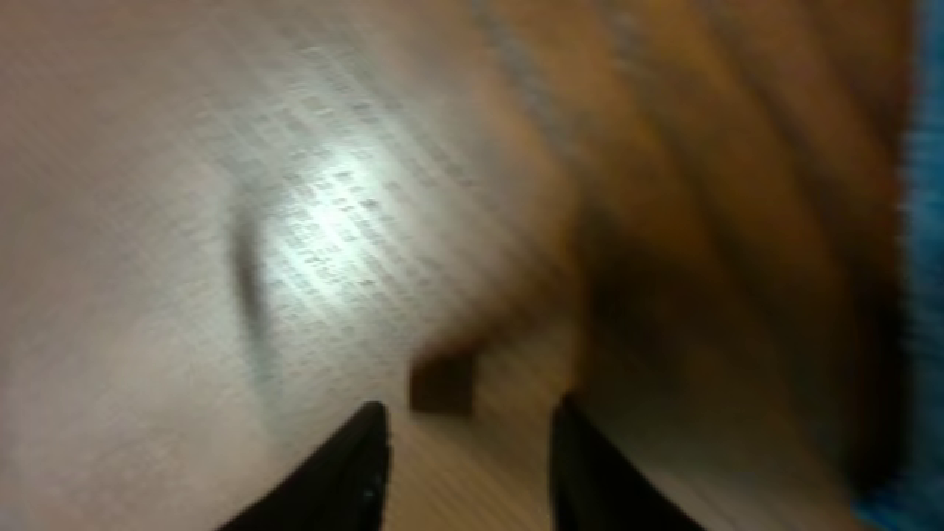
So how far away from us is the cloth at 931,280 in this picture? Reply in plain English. It's about 7.1 centimetres away.
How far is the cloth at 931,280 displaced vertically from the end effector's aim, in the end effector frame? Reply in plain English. Nudge it 3.9 centimetres up.
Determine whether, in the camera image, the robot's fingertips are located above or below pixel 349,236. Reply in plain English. In the camera image, the robot's fingertips are below pixel 349,236.
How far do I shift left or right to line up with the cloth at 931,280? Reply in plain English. That's 7.0 centimetres to the right.
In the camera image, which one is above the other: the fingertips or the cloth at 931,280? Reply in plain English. The cloth at 931,280 appears above the fingertips in the camera image.
